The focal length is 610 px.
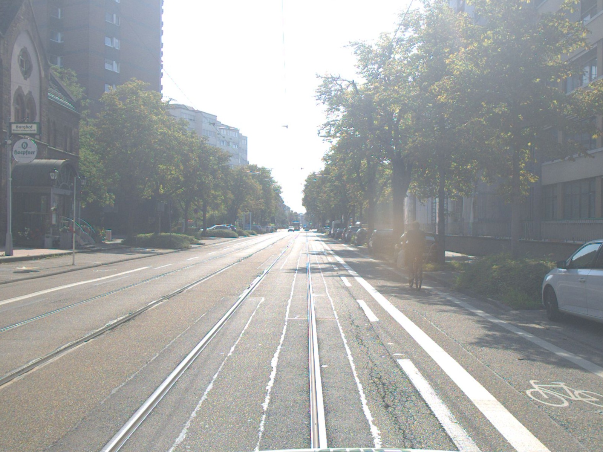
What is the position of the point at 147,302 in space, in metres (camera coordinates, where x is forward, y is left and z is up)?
(11.99, 2.98, -1.42)

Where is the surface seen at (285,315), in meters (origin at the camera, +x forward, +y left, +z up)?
(10.50, 0.28, -1.47)

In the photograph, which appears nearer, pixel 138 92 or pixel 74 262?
pixel 74 262

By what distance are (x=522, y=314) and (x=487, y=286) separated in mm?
2732

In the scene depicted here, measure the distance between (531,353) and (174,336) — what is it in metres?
4.76

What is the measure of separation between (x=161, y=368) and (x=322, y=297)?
6.84 metres

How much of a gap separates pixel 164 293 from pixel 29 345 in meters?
5.88

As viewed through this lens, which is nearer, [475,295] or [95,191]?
[475,295]

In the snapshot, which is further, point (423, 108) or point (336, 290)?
point (423, 108)

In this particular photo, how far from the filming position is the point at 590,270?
9397 mm

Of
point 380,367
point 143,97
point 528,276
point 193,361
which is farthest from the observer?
point 143,97

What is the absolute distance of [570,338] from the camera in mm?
8943

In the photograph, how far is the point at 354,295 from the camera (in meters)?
13.6

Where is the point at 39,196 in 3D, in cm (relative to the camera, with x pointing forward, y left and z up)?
(3378, 1423, 153)

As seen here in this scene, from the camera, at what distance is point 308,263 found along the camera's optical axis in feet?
86.8

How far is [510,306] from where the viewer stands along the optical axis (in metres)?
12.4

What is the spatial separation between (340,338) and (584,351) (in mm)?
3275

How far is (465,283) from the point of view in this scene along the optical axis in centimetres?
1583

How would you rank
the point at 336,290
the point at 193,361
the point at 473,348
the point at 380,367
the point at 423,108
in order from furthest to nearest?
the point at 423,108, the point at 336,290, the point at 473,348, the point at 193,361, the point at 380,367

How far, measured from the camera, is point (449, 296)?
14220 mm

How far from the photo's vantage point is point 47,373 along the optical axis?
6439 mm

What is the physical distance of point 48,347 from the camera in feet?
25.3

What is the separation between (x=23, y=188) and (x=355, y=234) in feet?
111
